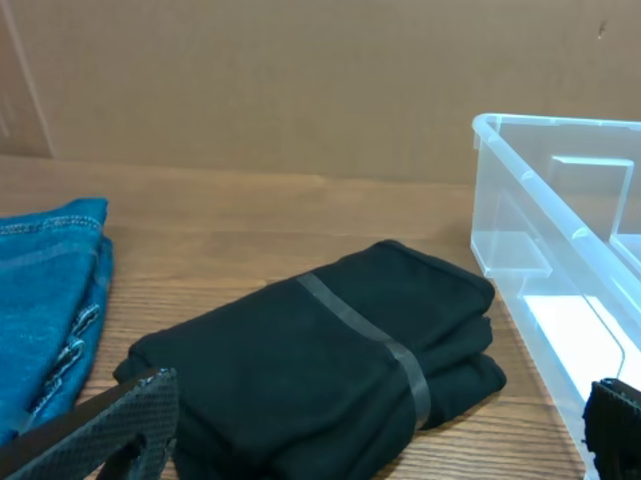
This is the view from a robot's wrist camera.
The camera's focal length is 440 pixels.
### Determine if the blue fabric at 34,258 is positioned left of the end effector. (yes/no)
yes

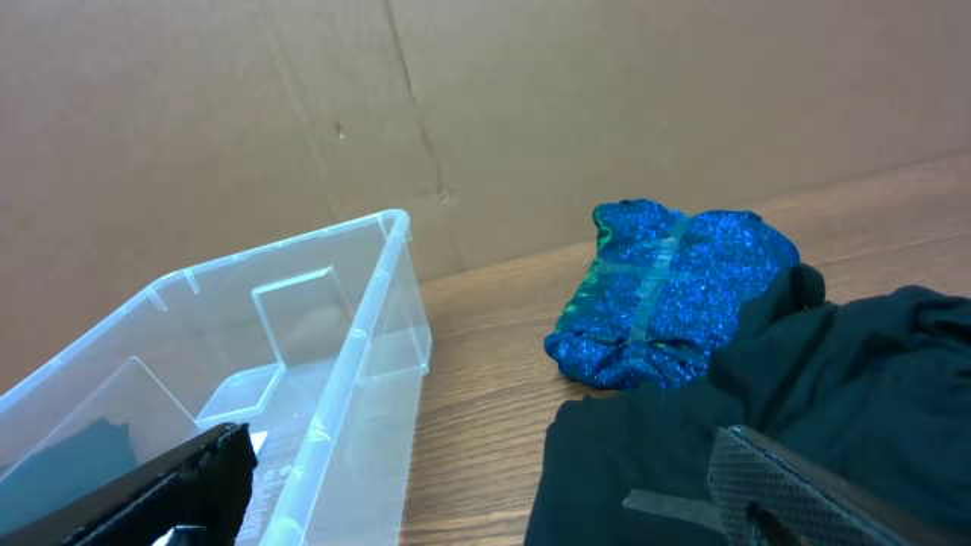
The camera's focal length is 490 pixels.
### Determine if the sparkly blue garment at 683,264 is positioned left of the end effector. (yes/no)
no

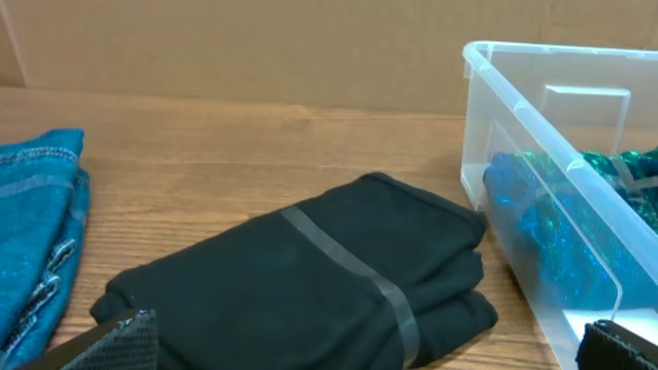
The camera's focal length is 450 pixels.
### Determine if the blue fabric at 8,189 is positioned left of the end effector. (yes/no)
yes

